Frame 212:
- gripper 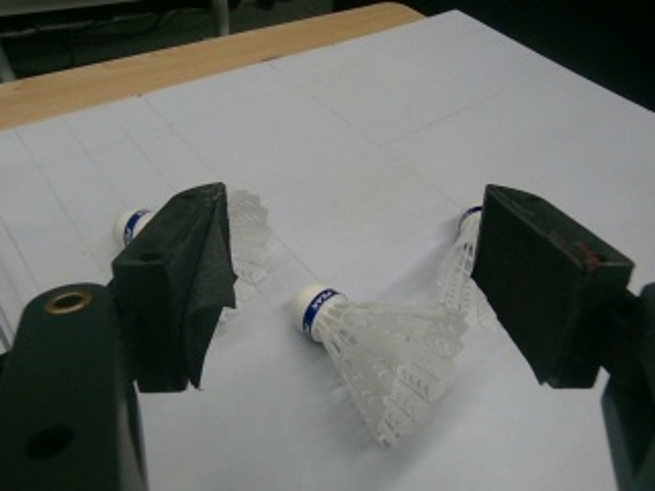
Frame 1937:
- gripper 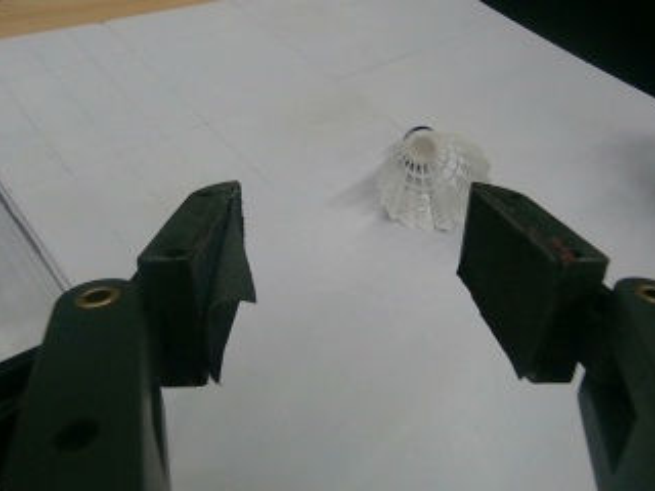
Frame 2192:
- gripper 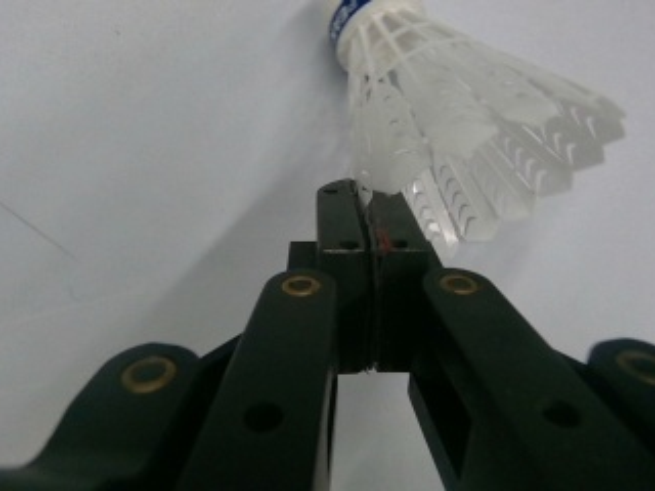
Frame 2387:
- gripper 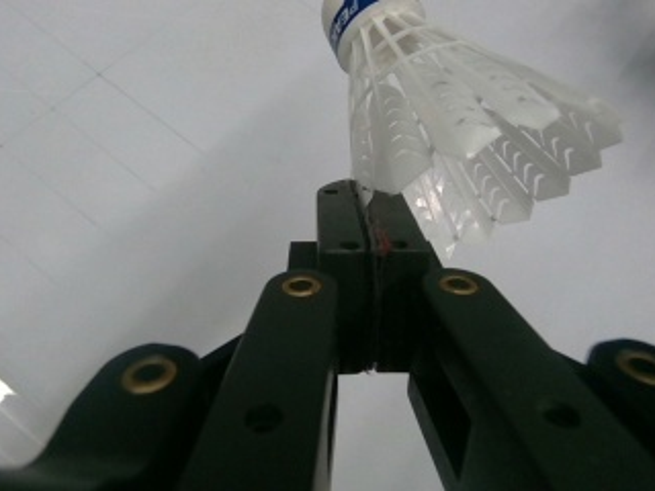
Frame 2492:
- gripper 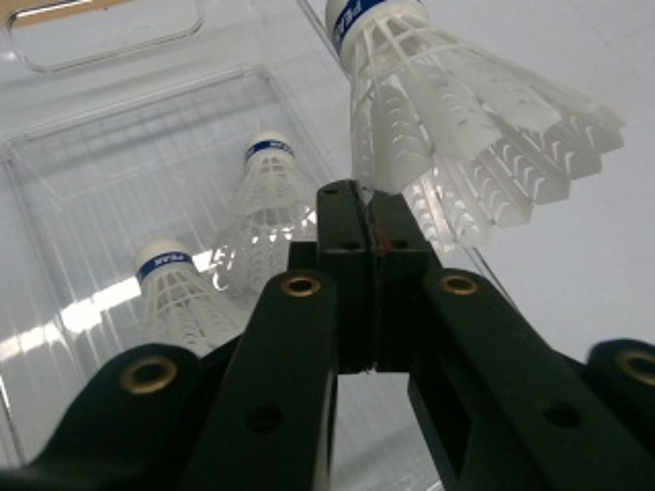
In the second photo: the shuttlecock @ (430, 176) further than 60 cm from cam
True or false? false
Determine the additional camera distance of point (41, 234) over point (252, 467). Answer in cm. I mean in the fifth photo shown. 17 cm
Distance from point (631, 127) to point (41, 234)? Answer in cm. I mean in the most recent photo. 36 cm
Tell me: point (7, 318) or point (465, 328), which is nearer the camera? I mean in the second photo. point (7, 318)
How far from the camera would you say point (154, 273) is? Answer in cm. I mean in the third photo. 11 cm
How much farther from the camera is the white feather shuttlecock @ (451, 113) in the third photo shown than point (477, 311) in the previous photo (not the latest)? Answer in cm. 3 cm
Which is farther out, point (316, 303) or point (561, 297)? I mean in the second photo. point (316, 303)
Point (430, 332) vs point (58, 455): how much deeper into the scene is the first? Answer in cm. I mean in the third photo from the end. 3 cm
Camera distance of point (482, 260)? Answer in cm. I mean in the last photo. 24 cm
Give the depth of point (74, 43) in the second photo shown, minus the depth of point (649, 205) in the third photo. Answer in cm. 19 cm
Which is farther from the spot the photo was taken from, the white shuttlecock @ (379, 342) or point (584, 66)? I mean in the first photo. point (584, 66)
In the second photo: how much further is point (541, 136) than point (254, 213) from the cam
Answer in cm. 11 cm
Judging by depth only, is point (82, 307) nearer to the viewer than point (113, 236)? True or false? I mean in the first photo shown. true
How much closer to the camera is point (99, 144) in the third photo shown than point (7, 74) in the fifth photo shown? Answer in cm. 13 cm
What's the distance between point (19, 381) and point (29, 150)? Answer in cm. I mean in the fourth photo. 11 cm
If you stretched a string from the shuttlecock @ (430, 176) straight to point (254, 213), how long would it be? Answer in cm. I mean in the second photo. 12 cm
